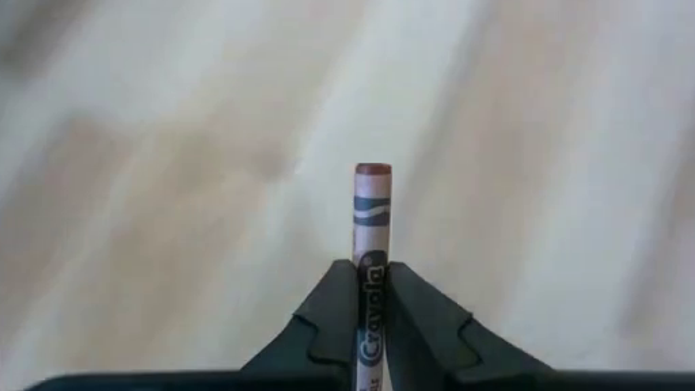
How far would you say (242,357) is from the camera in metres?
0.12

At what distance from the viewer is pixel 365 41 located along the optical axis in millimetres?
144

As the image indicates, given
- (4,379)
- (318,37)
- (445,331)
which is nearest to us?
(445,331)

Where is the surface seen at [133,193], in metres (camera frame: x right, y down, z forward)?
(-0.060, -0.001, 0.121)

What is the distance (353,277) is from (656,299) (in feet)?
0.43

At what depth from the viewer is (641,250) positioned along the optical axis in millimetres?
161

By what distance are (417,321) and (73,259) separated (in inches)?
3.76

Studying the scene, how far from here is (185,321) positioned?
12.1 centimetres

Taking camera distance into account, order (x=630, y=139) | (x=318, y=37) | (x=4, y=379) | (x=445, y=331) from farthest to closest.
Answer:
(x=630, y=139) → (x=318, y=37) → (x=4, y=379) → (x=445, y=331)

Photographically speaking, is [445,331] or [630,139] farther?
[630,139]

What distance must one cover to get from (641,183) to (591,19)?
0.06 meters

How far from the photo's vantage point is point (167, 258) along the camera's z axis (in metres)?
0.12

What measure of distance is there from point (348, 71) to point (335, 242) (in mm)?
54

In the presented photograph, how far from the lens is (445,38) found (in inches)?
5.95

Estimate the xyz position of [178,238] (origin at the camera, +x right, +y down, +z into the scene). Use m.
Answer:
(-0.048, 0.012, 0.123)

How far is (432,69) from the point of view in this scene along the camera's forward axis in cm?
14.9

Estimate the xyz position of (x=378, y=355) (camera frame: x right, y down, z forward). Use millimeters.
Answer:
(6, 34, 94)

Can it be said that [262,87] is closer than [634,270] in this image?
Yes

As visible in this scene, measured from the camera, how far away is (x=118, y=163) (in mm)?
121

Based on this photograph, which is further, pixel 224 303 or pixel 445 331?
pixel 224 303

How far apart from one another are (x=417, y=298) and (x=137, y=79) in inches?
3.92

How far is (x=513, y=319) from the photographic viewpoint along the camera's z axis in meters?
0.15
